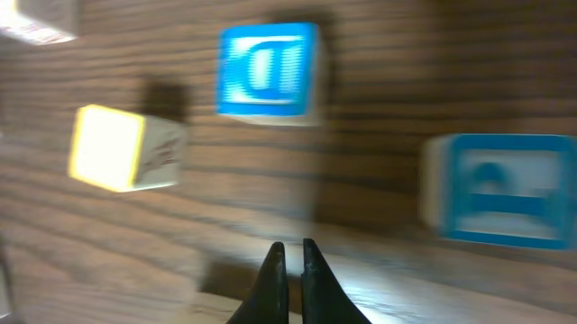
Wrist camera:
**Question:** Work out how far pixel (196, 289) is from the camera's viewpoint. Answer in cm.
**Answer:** 13.7cm

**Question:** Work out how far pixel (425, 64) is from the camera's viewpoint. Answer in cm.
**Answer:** 11.0cm

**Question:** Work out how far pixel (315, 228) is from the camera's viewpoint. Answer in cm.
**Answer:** 12.1cm

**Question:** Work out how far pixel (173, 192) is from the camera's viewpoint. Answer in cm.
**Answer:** 14.1cm

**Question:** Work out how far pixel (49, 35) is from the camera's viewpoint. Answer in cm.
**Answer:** 15.4cm

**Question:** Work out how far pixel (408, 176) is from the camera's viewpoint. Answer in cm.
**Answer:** 11.1cm

